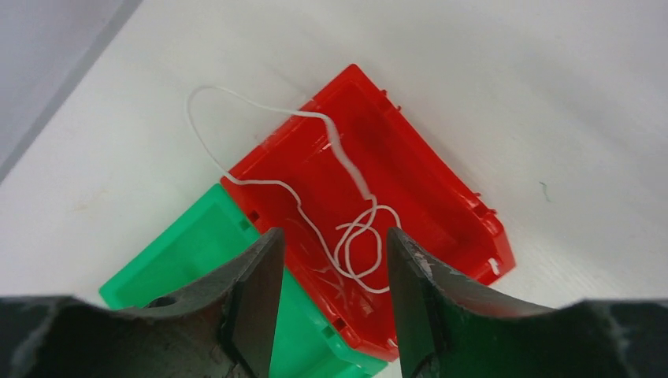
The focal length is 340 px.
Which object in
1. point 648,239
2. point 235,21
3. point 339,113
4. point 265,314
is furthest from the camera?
point 235,21

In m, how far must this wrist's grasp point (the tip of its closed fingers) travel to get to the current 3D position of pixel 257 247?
0.04

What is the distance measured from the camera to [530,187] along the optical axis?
0.27 meters

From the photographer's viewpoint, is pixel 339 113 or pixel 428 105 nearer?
pixel 339 113

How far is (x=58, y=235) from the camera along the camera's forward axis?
33.4 cm

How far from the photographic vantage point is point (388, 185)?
0.29 metres

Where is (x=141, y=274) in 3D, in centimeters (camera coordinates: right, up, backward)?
(-14.0, -6.0, -23.9)

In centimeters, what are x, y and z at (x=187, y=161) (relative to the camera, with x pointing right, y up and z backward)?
(-14.1, 2.6, -31.5)

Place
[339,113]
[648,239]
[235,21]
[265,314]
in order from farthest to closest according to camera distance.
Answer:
1. [235,21]
2. [648,239]
3. [339,113]
4. [265,314]

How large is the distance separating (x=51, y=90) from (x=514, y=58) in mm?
436

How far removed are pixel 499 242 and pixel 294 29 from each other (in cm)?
24.3

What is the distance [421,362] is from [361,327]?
0.15 m

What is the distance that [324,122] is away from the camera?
24.4 cm

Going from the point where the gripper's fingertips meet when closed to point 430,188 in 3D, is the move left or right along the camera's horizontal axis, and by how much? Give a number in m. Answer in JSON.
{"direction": "right", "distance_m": 0.063}

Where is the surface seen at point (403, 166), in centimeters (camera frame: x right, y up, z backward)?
(4.9, 1.8, -25.9)

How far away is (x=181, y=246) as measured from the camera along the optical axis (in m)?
0.24

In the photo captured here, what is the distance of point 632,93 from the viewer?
0.865 feet

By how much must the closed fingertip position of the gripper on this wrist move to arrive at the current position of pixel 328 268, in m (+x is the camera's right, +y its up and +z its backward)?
(-0.006, -0.043, -0.118)

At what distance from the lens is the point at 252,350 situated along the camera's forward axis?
0.294ft

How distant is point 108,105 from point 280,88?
0.569ft

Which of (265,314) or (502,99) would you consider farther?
(502,99)

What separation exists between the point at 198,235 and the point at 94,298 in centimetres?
18.1

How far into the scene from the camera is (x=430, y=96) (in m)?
0.28

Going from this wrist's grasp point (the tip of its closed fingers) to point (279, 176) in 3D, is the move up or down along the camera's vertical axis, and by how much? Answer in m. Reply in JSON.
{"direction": "up", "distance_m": 0.029}

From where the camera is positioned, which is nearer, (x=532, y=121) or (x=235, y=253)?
(x=532, y=121)

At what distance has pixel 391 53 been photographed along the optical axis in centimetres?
29.0

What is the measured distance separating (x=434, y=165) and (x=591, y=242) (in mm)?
162
